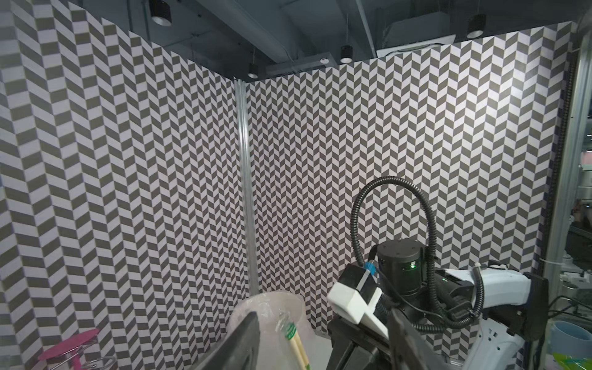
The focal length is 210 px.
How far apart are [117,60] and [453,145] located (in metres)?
0.856

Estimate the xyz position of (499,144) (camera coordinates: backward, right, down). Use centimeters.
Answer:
(-54.0, 48.2, -13.7)

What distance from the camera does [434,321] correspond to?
275 millimetres

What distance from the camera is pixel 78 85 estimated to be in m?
0.420

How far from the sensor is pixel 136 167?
0.518 meters

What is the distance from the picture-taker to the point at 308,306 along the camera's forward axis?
0.859 metres

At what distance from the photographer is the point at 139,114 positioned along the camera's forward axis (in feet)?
1.696

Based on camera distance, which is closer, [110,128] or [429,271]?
[429,271]

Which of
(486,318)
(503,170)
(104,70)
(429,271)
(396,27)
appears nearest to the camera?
(429,271)

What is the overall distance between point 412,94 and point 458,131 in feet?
0.516

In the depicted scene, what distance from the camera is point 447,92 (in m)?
0.564

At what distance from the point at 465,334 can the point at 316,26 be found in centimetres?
309.6

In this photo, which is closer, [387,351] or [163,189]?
[387,351]

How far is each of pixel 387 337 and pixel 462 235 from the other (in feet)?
1.730

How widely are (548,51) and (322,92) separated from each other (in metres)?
0.557

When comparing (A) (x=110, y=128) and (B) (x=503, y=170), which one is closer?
(A) (x=110, y=128)

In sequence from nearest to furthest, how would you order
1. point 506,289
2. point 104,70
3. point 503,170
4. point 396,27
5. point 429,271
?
point 429,271, point 506,289, point 104,70, point 503,170, point 396,27

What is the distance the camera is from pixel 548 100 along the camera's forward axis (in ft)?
1.618

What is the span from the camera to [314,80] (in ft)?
2.281

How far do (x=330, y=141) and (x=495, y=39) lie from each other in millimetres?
475

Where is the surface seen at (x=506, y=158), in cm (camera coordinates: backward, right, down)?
(-54.0, 49.9, -10.1)

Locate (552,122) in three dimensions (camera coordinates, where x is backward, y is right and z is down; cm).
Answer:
(-49.6, 57.0, -17.8)

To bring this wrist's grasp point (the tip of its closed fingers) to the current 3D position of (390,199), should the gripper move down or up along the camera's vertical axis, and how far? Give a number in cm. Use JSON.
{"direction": "up", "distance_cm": 5.0}

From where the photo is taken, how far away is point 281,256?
2.855ft

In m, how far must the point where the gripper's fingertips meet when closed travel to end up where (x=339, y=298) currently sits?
0.116

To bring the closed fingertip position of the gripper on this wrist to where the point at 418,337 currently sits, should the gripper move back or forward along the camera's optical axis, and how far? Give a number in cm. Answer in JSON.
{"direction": "back", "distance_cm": 2.1}

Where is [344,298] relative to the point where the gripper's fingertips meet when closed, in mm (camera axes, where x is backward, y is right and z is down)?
(-104, 29, 38)
